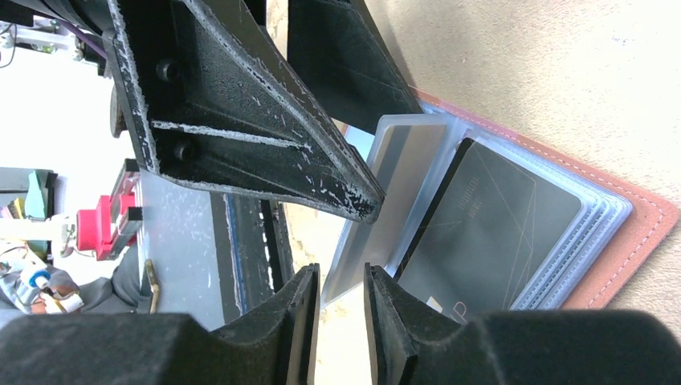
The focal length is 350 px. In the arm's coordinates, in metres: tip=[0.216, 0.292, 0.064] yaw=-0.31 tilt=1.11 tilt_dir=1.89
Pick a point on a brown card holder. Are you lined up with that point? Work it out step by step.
Brown card holder: pixel (651, 220)
Going straight down, the gripper lands at: (353, 257)
Offset right in the image ≈ 0.094 m
Offset up in the image ≈ 0.019 m
Image right, in the arm's axes = (cos(yaw), sin(yaw)) = (cos(-0.31), sin(-0.31)) = (0.952, -0.305)
Image up, in the arm's axes = (-sin(yaw), cos(yaw)) = (0.305, 0.952)
Move = offset right × image right + offset up × image up = 0.094 × (0.952, -0.305) + 0.019 × (0.305, 0.952) = (0.095, -0.011) m
New position = tip + move = (0.216, 0.292) + (0.095, -0.011) = (0.311, 0.281) m
Distance to move = √(0.095² + (-0.011)²) = 0.096 m
Lined up (within 0.02 m)? 0.096 ≥ 0.02, so no
